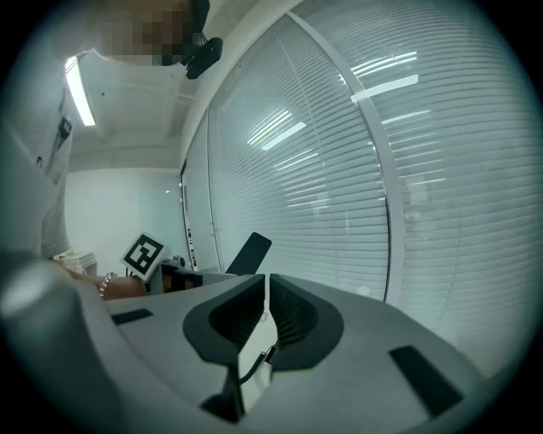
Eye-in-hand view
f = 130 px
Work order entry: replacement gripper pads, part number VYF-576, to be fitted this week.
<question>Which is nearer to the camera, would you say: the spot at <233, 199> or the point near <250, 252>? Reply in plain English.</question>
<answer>The point near <250, 252> is nearer.</answer>
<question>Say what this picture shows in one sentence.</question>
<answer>It is a fisheye view from a gripper in a bright indoor room, with a person on the left and a glass partition on the right.</answer>
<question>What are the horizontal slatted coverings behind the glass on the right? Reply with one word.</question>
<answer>Blinds</answer>
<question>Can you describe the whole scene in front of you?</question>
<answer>A grey gripper with black jaws fills the lower part of a round fisheye view of a white room. Large glass panels with blinds behind them run along the right and reflect the ceiling lights. On the left, a person is close to the camera, with a black-and-white square marker near their hand.</answer>
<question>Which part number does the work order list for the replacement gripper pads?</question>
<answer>VYF-576</answer>
